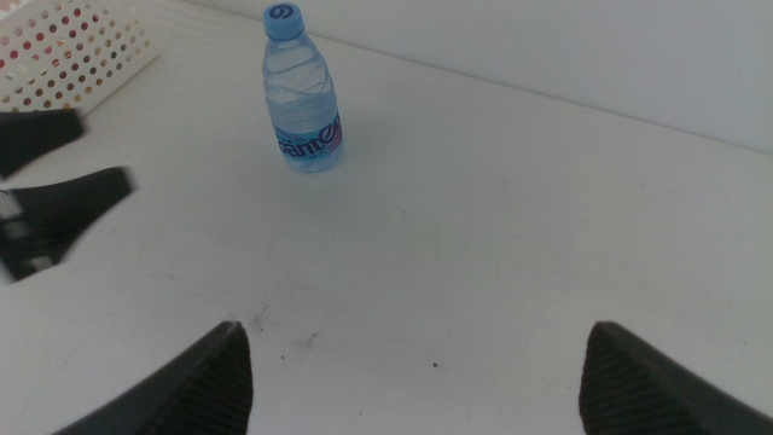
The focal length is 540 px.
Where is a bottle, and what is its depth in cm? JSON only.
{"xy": [302, 103], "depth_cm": 49.5}
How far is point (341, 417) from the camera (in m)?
0.413
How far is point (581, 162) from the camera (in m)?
0.563
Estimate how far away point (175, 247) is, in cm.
51.2
